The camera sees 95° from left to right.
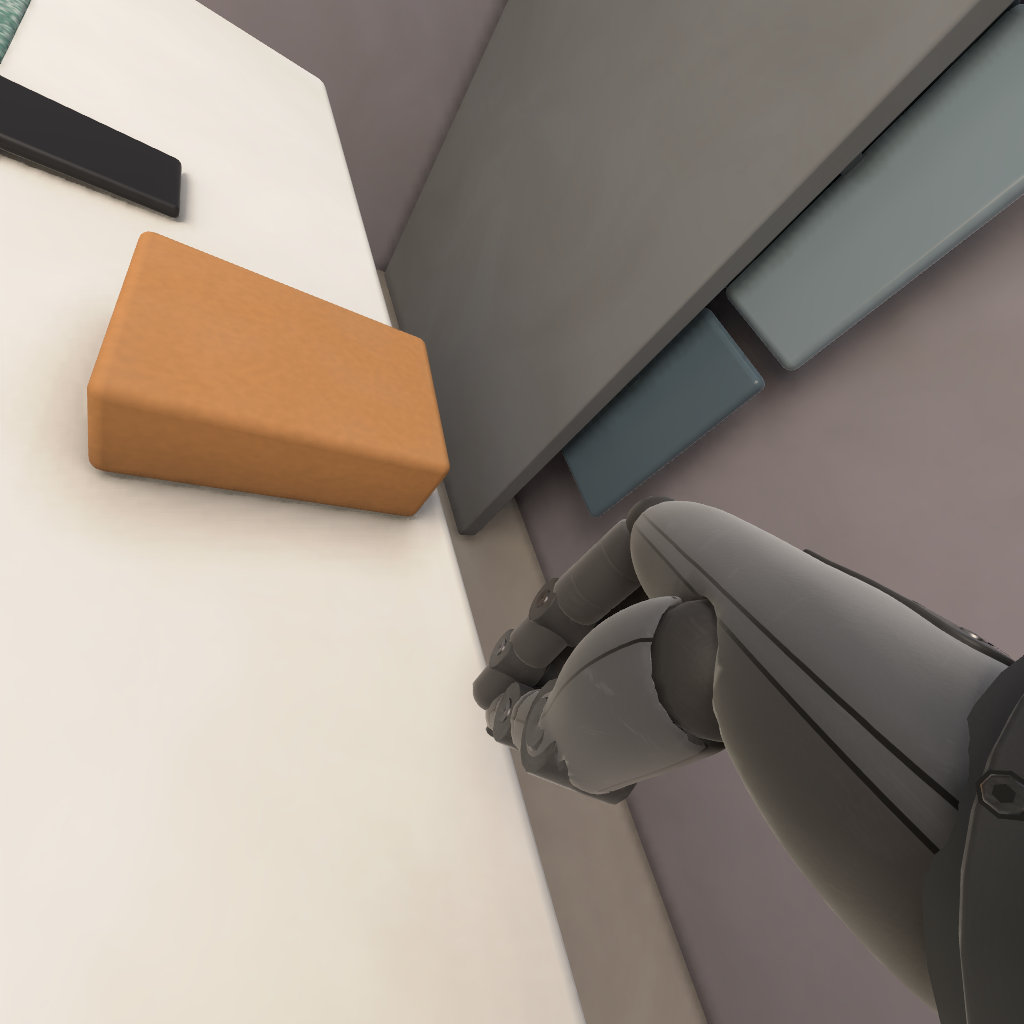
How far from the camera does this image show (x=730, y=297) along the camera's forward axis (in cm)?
87.9

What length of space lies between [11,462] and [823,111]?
99.7 cm

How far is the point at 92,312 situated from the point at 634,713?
335mm

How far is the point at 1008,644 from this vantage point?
0.69m

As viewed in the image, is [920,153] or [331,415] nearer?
[331,415]

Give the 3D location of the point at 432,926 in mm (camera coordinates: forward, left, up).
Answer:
(190, 32, -169)

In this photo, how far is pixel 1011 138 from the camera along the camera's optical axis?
0.60m

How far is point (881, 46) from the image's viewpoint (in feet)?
2.06

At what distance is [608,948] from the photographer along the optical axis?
96.2cm

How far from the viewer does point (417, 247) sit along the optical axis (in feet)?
5.54

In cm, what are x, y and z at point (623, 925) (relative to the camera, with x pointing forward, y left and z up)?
(100.6, -24.2, -89.6)

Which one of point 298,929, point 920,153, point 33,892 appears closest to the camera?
point 33,892

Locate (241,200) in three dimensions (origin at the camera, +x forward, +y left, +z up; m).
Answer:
(0.384, 0.224, 0.258)

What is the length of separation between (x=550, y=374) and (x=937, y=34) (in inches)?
28.80

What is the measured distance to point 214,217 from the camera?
0.35 m

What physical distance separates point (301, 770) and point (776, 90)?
3.508ft

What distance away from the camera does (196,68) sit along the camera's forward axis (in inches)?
18.13

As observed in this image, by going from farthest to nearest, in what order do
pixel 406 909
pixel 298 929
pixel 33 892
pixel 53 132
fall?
pixel 53 132
pixel 406 909
pixel 298 929
pixel 33 892

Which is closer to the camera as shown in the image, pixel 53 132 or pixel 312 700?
pixel 312 700

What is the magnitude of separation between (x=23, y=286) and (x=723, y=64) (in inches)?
42.02

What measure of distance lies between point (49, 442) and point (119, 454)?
3.5 centimetres

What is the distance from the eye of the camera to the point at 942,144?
65.2cm

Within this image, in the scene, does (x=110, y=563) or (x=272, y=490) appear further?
(x=272, y=490)
